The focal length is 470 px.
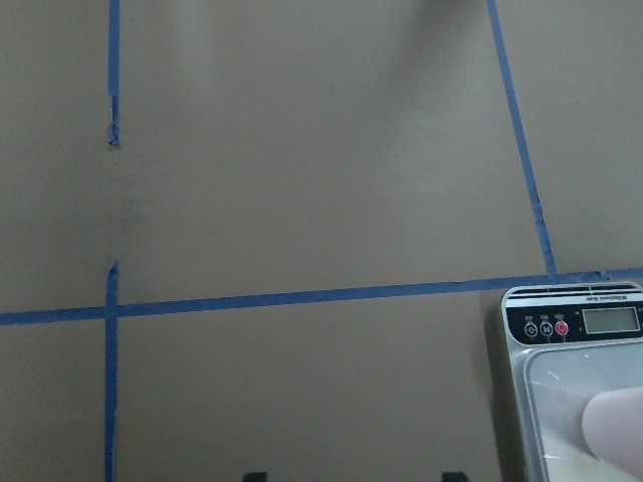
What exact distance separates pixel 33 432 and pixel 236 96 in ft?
1.084

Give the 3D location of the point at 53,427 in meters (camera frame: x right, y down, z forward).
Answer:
(-0.206, 0.141, 0.358)

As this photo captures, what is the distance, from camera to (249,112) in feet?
1.462

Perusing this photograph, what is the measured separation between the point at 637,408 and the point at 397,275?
0.659ft

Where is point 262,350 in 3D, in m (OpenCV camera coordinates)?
(-0.050, 0.090, 0.393)

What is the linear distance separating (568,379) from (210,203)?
1.119 feet

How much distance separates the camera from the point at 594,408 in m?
0.367

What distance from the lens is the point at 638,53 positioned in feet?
1.732

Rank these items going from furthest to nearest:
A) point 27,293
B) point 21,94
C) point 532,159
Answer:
point 532,159, point 21,94, point 27,293

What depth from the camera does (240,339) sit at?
0.393m

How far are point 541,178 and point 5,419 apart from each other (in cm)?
51.7

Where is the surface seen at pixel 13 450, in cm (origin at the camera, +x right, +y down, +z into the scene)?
(-23.3, 15.7, 35.1)

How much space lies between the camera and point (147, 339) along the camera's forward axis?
383mm

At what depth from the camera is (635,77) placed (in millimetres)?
519

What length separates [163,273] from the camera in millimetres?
398

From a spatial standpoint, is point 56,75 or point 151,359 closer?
point 151,359

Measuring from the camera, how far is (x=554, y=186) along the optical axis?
470 mm

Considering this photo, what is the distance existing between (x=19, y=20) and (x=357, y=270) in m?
0.395

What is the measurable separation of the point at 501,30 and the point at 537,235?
0.232 m

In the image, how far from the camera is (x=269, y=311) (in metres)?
0.402

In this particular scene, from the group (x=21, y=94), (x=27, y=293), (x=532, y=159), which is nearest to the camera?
(x=27, y=293)

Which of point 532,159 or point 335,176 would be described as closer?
point 335,176

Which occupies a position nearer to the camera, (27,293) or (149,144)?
(27,293)
